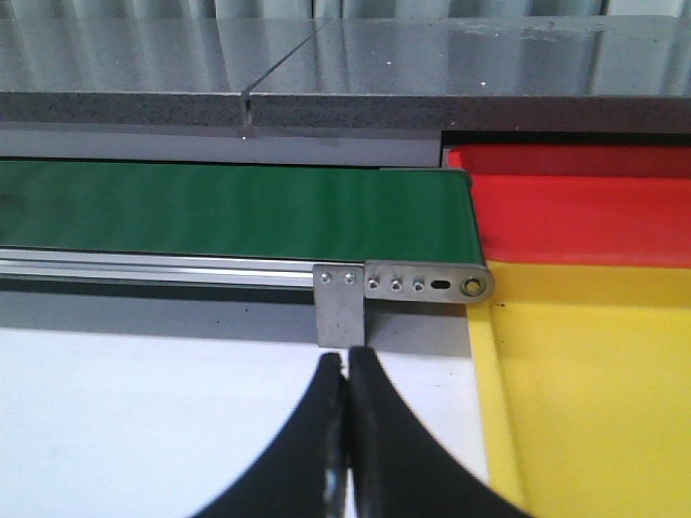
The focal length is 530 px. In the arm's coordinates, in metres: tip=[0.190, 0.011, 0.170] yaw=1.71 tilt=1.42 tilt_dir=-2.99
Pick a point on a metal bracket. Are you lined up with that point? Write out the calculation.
Metal bracket: pixel (339, 297)
Going straight down, the gripper lands: below the picture
Error right in the picture ≈ -0.014 m
Error up in the picture ≈ 0.202 m
Picture right, in the arm's axes = (cos(yaw), sin(yaw)) = (cos(1.71), sin(1.71)) = (-0.139, 0.990)
Picture up, in the arm's axes = (-sin(yaw), cos(yaw)) = (-0.990, -0.139)
Move = error right · picture right + error up · picture up = -0.014 · (-0.139, 0.990) + 0.202 · (-0.990, -0.139) = (-0.198, -0.042) m
New position = tip + move = (0.190, 0.011) + (-0.198, -0.042) = (-0.008, -0.031) m
Length of the move = √((-0.198)² + (-0.042)²) = 0.202 m
Lined up (within 0.02 m)? 0.202 ≥ 0.02, so no
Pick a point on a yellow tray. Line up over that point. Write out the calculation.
Yellow tray: pixel (581, 348)
Going straight down, the gripper lands: below the picture
Error right in the picture ≈ 0.146 m
Error up in the picture ≈ 0.197 m
Picture right, in the arm's axes = (cos(yaw), sin(yaw)) = (cos(1.71), sin(1.71)) = (-0.139, 0.990)
Picture up, in the arm's axes = (-sin(yaw), cos(yaw)) = (-0.990, -0.139)
Move = error right · picture right + error up · picture up = 0.146 · (-0.139, 0.990) + 0.197 · (-0.990, -0.139) = (-0.215, 0.117) m
New position = tip + move = (0.190, 0.011) + (-0.215, 0.117) = (-0.025, 0.128) m
Length of the move = √((-0.215)² + 0.117²) = 0.245 m
Lined up already (within 0.02 m)? 0.245 ≥ 0.02, so no
